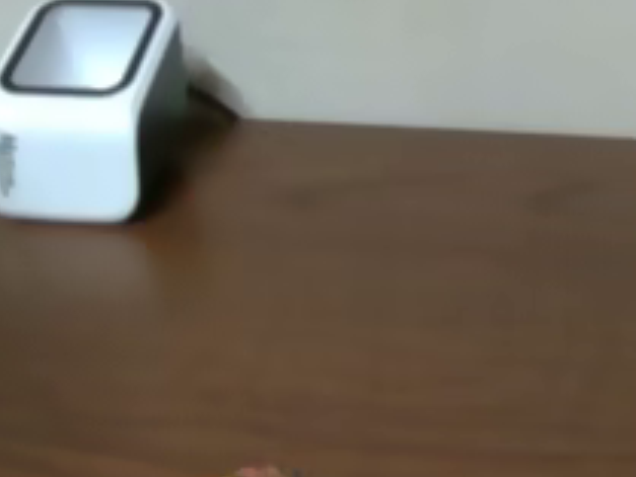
Looking through the camera, pixel (342, 420) is about 14.8 inches away.
From the lens, pixel (579, 466) is about 13.5 inches away.
Depth-wise, of pixel (71, 107) and pixel (473, 107), the nearer is pixel (71, 107).
Along the camera's viewing axis, pixel (345, 177) is 22.0 inches out.
The z-distance from the camera to pixel (543, 353) is 15.9 inches.
From where the picture was taken, pixel (147, 217) is about 20.9 inches away.
